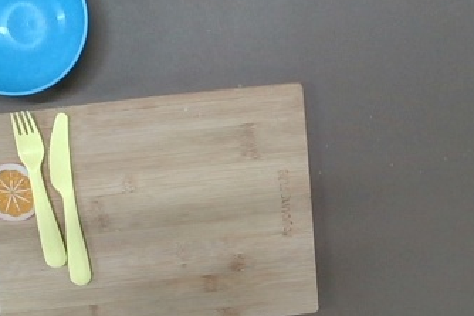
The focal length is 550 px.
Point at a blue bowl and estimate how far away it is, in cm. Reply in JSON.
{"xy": [10, 14], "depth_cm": 51.7}
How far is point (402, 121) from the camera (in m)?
0.557
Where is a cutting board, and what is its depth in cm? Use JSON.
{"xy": [158, 216], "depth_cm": 55.1}
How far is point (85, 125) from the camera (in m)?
0.535
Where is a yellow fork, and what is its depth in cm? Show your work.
Position in the image: (41, 187)
Endpoints: (21, 112), (60, 266)
Apparent size = √((60 - 21)² + (266 - 112)²) = 159 px
Real size ≈ 15.7 cm
Depth = focal length · real size / apparent size = 550 · 15.7 / 159 = 54.3 cm
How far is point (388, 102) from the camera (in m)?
0.554
